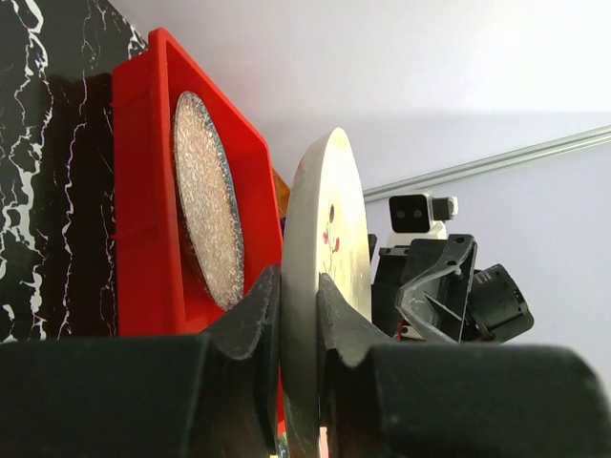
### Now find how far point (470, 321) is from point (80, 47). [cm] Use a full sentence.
The real-world distance between point (80, 47) and point (470, 321) is approximately 48.6 cm.

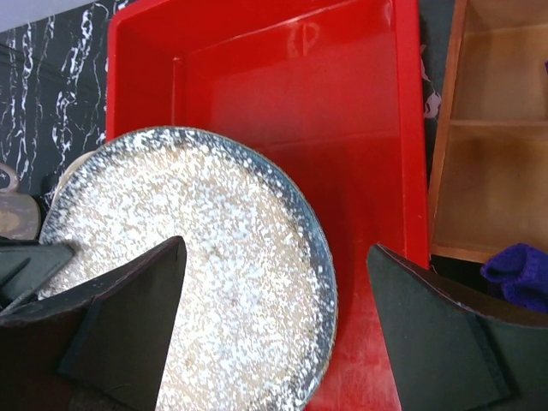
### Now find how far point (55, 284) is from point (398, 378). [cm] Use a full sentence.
The real-world distance between point (398, 378) and point (55, 284) is approximately 31.8 cm.

